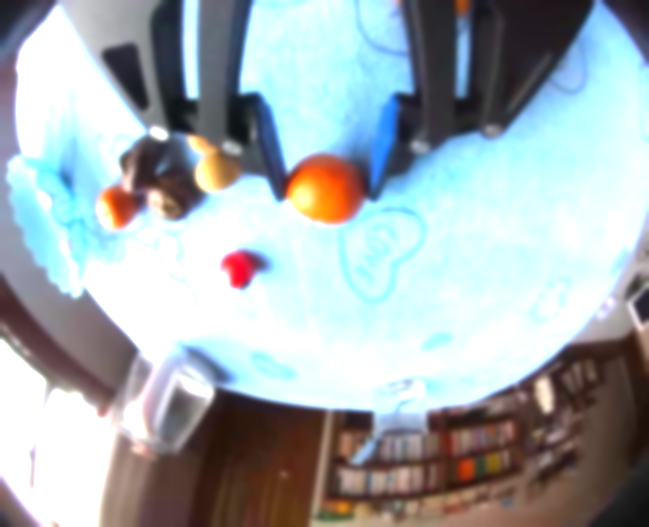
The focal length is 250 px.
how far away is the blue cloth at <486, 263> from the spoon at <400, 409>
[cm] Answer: 21.9 cm
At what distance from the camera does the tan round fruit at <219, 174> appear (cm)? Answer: 12.7 cm
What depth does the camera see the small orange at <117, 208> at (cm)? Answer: 14.3 cm
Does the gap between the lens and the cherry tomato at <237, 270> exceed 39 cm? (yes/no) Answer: no
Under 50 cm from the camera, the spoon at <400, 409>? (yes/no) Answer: yes
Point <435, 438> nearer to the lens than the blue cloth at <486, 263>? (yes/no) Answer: no
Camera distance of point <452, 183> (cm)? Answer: 12.9 cm
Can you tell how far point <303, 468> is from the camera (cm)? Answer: 129.2 cm
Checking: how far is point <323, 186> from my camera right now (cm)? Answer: 10.4 cm
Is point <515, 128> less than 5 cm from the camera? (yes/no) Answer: no
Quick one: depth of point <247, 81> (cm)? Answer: 10.6 cm
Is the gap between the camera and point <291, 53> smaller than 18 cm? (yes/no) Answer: yes
